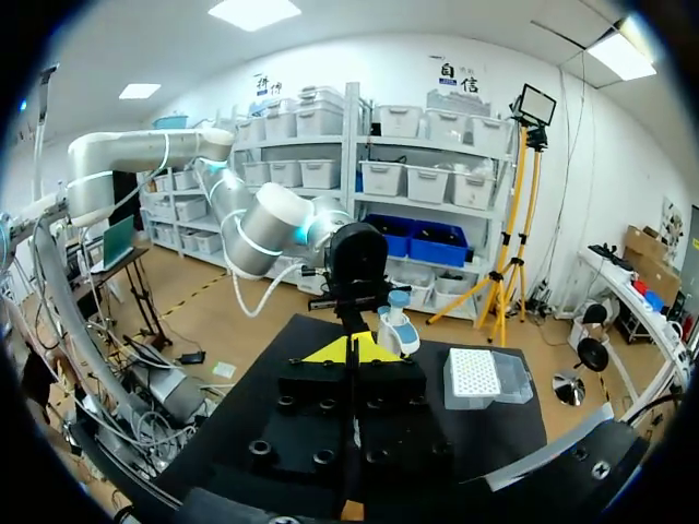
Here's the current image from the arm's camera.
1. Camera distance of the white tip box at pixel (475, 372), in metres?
0.382 m
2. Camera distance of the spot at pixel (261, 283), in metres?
2.234 m
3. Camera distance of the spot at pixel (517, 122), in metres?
1.028 m
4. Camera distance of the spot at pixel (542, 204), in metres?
1.612 m
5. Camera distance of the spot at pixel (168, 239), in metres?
2.771 m
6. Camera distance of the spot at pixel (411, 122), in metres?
1.331 m
